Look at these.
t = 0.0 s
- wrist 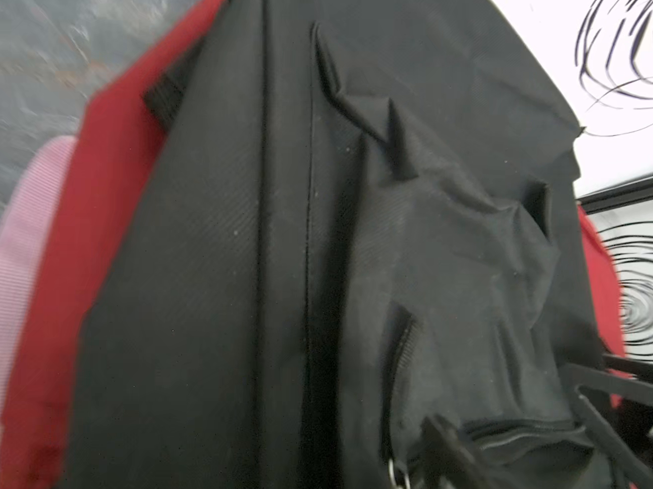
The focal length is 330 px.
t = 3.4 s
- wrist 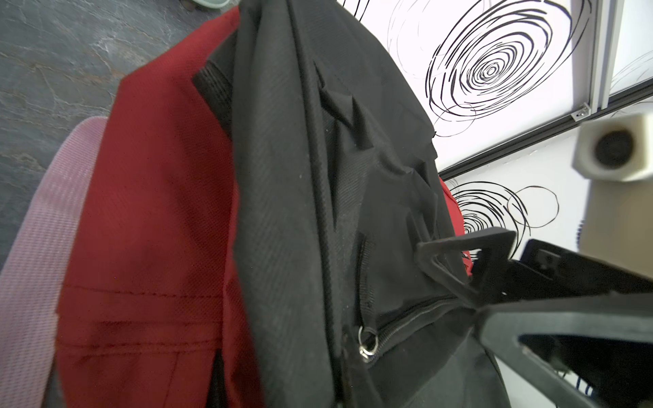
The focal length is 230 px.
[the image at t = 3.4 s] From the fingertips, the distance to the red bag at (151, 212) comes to 9 centimeters.
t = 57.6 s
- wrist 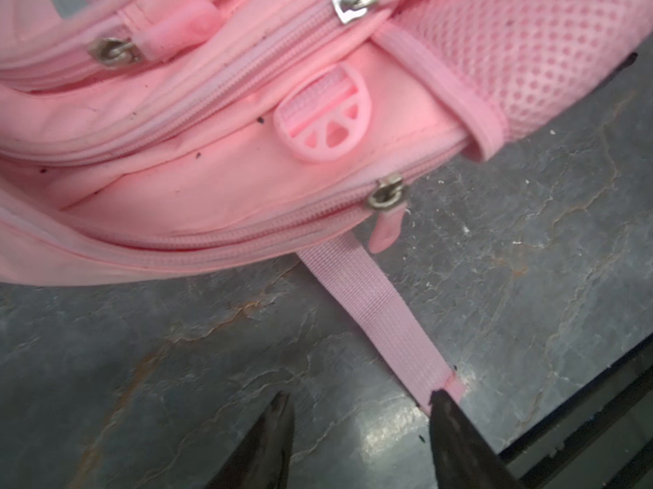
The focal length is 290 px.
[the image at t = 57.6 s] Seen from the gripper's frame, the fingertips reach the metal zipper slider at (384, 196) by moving 1 centimeter to the right, 6 centimeters up and 2 centimeters forward.
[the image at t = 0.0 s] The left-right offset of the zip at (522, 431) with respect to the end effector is 12 centimeters to the right.
